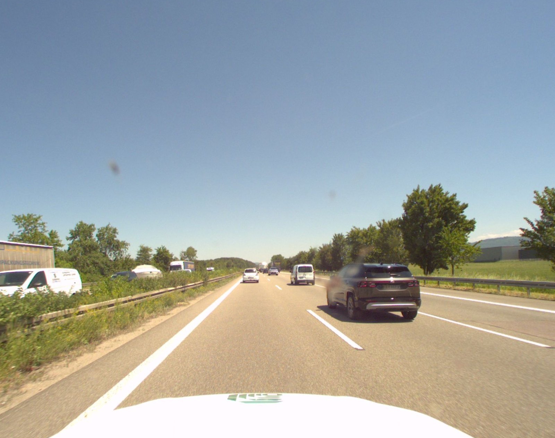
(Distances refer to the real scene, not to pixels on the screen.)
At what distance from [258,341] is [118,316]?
393 cm

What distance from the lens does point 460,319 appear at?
31.7 ft

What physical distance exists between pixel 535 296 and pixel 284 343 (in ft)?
51.0

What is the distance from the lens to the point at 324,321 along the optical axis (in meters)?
9.32

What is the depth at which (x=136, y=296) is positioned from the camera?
34.2ft

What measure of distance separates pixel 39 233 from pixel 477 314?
46.9 m

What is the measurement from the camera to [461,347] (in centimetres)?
623

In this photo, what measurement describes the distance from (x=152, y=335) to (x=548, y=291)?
20006 mm

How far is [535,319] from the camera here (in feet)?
31.3

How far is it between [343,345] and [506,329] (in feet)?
14.5

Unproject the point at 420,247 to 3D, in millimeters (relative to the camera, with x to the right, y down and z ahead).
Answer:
(14384, 3054, 35639)

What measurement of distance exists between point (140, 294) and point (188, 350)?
5.67 metres

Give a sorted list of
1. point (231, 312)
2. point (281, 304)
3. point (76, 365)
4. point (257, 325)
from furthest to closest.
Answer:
point (281, 304) > point (231, 312) > point (257, 325) > point (76, 365)

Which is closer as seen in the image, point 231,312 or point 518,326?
point 518,326

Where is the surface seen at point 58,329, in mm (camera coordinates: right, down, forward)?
(-4062, 1992, 5696)

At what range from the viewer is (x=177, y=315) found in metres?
10.7

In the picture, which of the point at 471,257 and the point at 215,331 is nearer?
the point at 215,331

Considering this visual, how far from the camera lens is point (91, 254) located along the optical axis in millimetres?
52278

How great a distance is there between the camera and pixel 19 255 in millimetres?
21466

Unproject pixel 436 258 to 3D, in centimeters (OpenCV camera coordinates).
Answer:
(1597, 411, 3546)

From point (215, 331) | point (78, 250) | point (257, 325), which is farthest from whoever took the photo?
point (78, 250)

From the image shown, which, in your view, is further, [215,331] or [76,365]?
[215,331]

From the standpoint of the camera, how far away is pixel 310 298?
1658 centimetres
